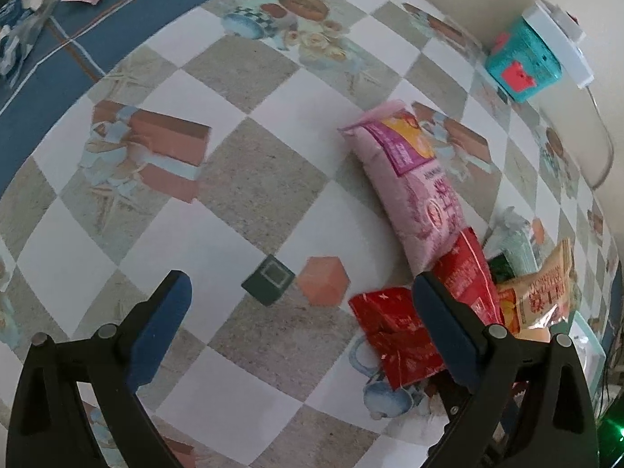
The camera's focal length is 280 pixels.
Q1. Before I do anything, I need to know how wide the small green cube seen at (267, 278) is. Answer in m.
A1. 0.025m

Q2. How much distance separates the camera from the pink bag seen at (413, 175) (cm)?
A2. 14.2cm

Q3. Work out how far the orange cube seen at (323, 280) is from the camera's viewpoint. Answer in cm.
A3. 15.1cm

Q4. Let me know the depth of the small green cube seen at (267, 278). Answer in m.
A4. 0.145m

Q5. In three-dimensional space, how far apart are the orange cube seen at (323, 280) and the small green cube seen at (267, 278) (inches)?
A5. 1.3in

